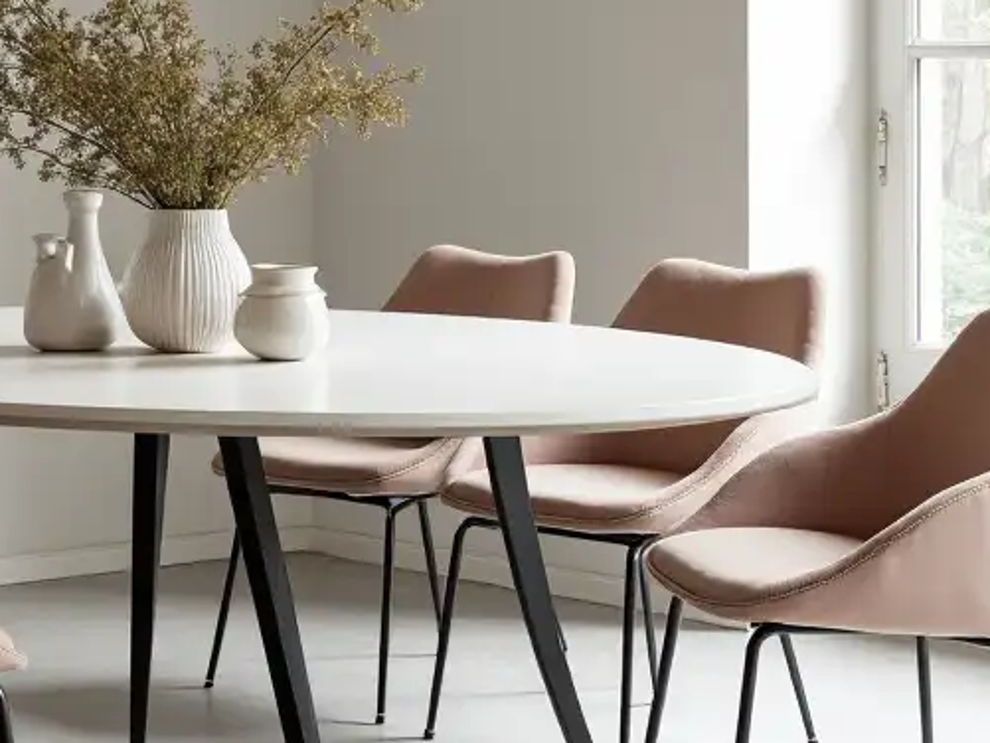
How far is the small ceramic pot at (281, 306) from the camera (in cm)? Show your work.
Opposite edges: (280, 264), (280, 361)
True size ~ 14.6 cm
Apparent size = 361 - 264 = 97 px
Focal length ~ 2630 px
Depth = focal length * true size / apparent size = 2630 * 14.6 / 97 = 395.9 cm
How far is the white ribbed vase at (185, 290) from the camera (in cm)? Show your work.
Opposite edges: (185, 209), (185, 353)
True size ~ 22.4 cm
Apparent size = 353 - 209 = 144 px
Depth = focal length * true size / apparent size = 2630 * 22.4 / 144 = 409.1 cm
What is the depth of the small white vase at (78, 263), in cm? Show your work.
Opposite edges: (75, 188), (74, 352)
True size ~ 25.9 cm
Apparent size = sqrt((75 - 74)**2 + (352 - 188)**2) = 164 px
Depth = focal length * true size / apparent size = 2630 * 25.9 / 164 = 415.3 cm
